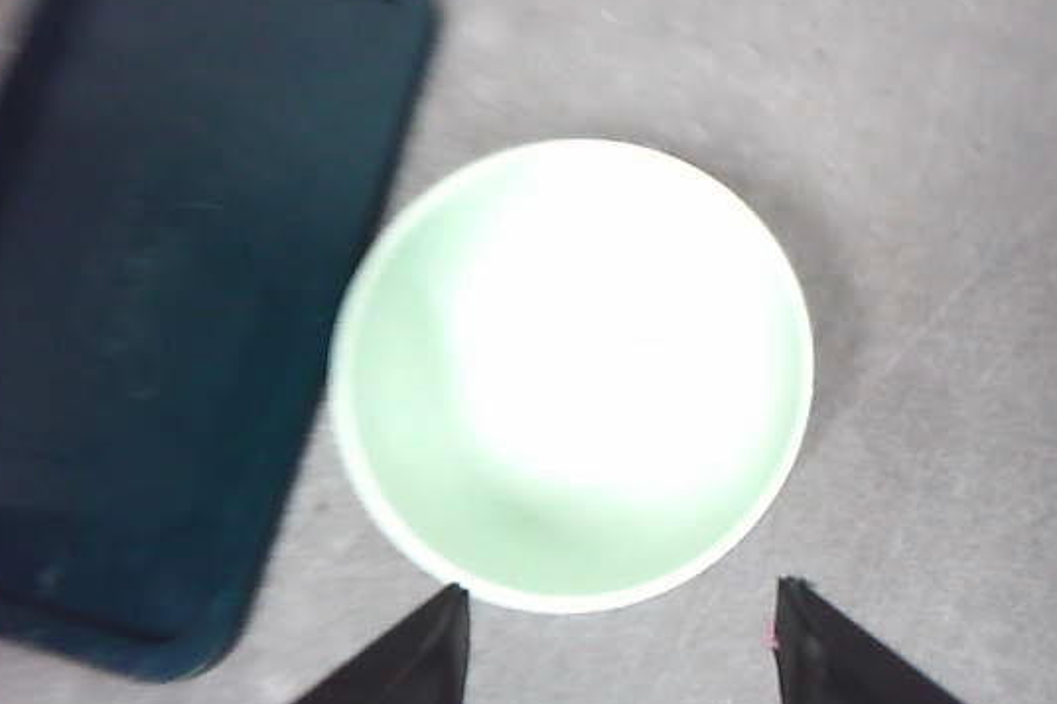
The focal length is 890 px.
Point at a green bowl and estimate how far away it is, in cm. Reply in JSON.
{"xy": [570, 369], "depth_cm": 30.8}
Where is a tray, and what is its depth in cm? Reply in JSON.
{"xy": [166, 282], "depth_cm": 31.9}
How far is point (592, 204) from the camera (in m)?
0.292
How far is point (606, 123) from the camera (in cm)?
32.2
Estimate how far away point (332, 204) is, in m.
0.319
